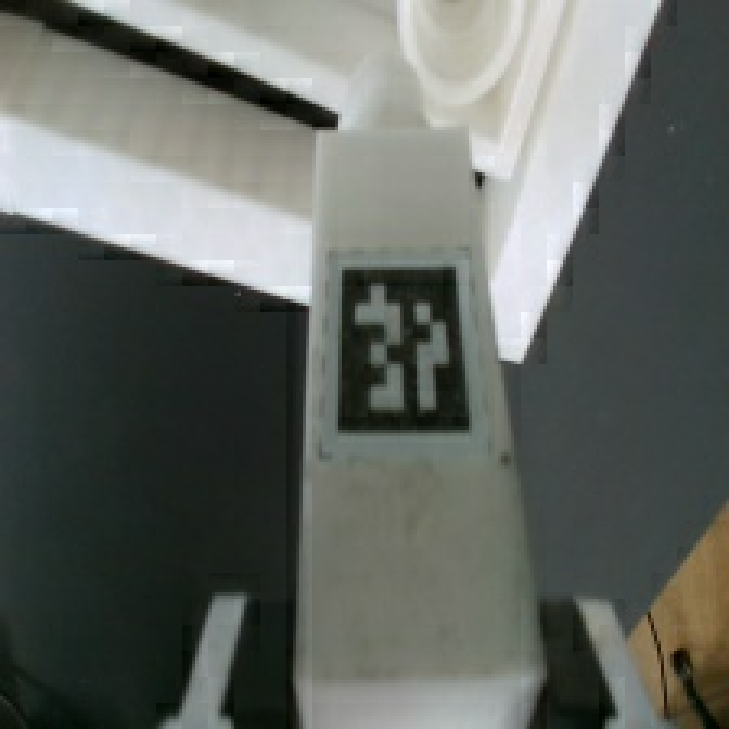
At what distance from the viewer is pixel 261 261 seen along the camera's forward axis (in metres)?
0.169

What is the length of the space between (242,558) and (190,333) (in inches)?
3.93

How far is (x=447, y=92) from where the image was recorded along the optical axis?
143 millimetres

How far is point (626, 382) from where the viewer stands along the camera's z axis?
9.13 inches

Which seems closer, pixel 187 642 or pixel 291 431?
pixel 291 431

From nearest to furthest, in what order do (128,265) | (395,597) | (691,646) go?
(395,597) → (128,265) → (691,646)

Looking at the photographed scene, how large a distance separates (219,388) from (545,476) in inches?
6.35

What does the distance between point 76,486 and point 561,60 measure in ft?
0.839

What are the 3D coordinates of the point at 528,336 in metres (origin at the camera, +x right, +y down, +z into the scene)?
(0.056, -0.004, 0.183)

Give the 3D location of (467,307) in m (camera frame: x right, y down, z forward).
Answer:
(0.015, -0.005, 0.081)

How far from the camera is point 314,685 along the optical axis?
0.062 meters

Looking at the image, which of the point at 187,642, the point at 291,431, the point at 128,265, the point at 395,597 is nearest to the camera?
the point at 395,597

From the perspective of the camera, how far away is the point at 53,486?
0.884 feet

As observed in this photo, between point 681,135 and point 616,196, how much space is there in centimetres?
2.3

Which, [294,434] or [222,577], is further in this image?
[222,577]

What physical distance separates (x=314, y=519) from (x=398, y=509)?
0.011 metres

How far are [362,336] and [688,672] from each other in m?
2.207

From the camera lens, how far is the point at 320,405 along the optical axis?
7.5cm

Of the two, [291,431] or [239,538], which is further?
[239,538]

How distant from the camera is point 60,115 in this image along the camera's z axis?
0.155m

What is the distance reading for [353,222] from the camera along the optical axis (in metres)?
0.087

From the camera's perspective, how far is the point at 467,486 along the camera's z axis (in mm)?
71

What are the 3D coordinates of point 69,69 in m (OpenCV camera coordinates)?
(-0.095, -0.051, 0.163)
